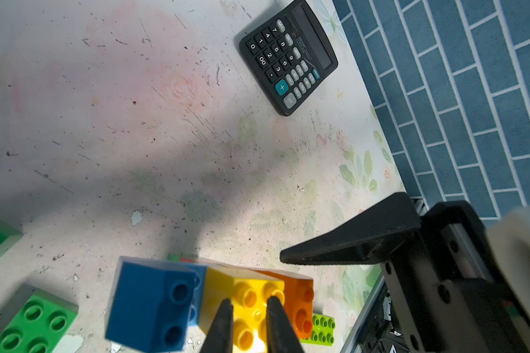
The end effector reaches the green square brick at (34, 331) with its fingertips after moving 14.1 cm to the left, 6.5 cm down and 2.5 cm forward.
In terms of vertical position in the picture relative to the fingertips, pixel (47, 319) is further down.
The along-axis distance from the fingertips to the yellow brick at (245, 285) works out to 1.0 cm.
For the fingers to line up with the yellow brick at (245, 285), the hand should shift 0.2 cm to the left.
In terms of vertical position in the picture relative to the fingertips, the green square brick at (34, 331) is further down.
